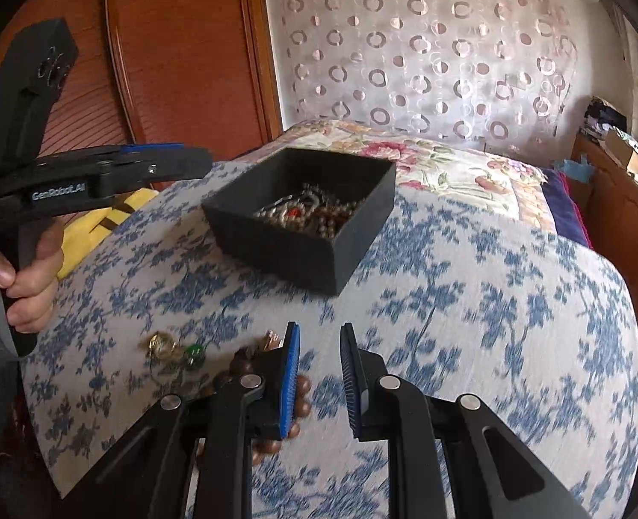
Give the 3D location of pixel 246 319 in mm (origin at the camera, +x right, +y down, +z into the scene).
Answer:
(-53, 44, 185)

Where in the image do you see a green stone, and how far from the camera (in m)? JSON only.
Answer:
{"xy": [195, 354], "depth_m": 0.155}

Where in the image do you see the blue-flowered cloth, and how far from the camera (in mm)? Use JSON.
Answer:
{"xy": [471, 320], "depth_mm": 162}

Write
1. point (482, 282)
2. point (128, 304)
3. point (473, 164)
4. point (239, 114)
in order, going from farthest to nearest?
point (239, 114)
point (473, 164)
point (128, 304)
point (482, 282)

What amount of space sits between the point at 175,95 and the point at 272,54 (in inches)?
59.07

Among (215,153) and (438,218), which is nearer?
(438,218)

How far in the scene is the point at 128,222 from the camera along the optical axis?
324 mm

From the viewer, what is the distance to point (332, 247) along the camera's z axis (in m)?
0.154

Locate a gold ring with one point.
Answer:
(160, 346)

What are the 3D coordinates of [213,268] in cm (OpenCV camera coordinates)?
(-9.6, 0.8, 22.8)

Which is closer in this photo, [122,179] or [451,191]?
[122,179]

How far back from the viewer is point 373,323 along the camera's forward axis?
0.564 ft

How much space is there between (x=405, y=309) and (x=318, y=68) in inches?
86.84

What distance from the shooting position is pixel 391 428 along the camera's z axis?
63 mm

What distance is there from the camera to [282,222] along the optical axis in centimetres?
23.2

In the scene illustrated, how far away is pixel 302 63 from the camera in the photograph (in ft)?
5.680

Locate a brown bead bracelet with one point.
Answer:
(240,363)

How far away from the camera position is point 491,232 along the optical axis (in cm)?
22.3

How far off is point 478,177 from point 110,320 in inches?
45.67

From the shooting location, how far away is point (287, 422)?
0.221 ft

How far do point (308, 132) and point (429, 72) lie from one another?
3.614ft
